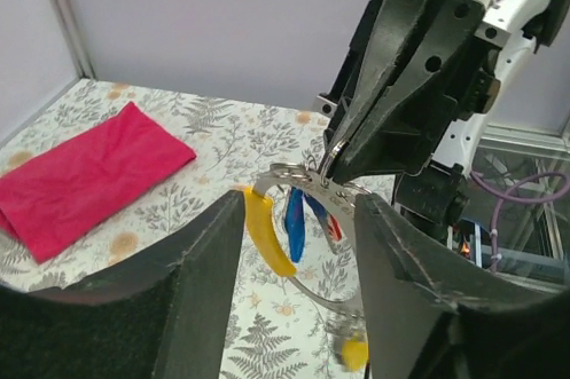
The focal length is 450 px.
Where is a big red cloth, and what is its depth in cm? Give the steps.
Pixel: (67, 190)
Edges: (7, 231), (158, 125)
Apparent span = sqrt((158 - 7)^2 + (231 - 125)^2) = 184 px
True span ≈ 29.2 cm
Depth = focal length * true span / apparent span = 450 * 29.2 / 184 = 71.4 cm
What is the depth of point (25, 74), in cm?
87.0
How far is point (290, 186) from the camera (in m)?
0.198
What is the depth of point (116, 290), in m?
0.066
